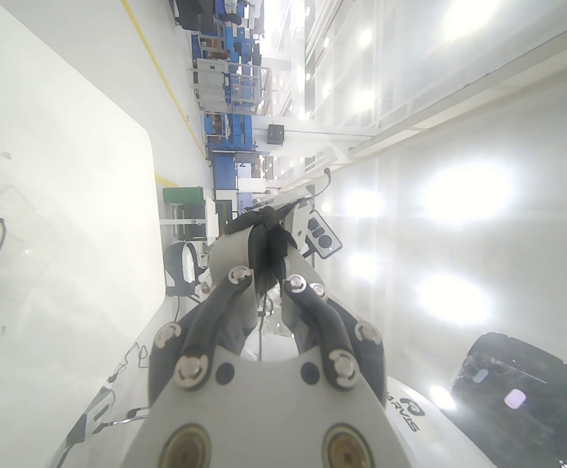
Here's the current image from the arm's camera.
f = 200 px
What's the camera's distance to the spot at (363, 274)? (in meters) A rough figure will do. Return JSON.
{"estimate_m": 4.45}
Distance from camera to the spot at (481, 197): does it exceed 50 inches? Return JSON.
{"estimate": true}
